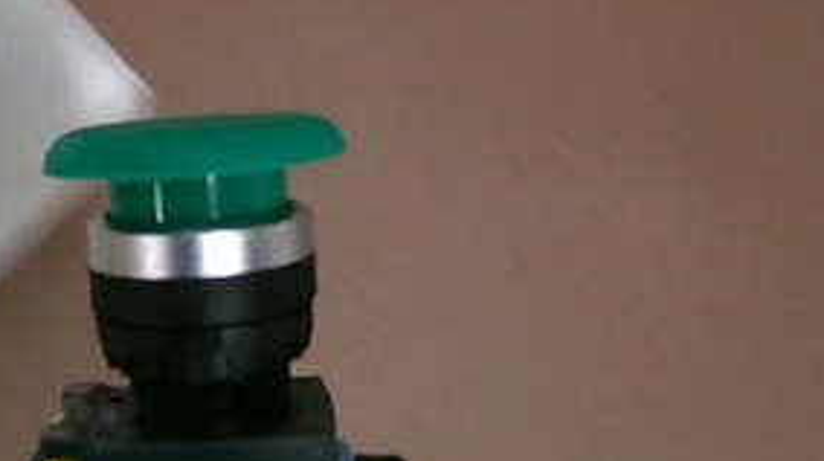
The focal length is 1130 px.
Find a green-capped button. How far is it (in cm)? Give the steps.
Position in the image: (184, 172)
Edges: (191, 116), (199, 226)
Size in the image = √((199 − 191)² + (226 − 116)²) = 110 px
True size ≈ 1.4 cm
Depth = focal length × true size ÷ size in the image = 1130 × 1.4 ÷ 110 = 14.4 cm
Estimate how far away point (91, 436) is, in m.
0.139
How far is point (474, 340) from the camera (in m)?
0.400
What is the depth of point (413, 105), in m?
0.395
